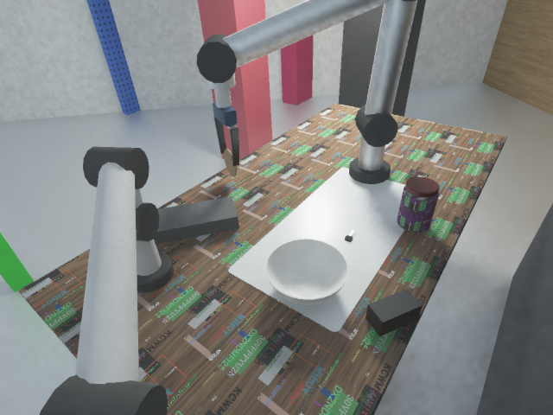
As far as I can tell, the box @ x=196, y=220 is 0.889 meters from the camera.
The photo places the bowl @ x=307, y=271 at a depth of 0.770 meters.
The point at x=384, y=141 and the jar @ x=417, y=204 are 0.257 meters apart.
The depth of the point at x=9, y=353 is 1.372 meters.
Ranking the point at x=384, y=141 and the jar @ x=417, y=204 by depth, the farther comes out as the point at x=384, y=141.
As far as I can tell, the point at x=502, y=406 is 0.841 meters from the camera.
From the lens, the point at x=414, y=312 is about 0.638 meters away.
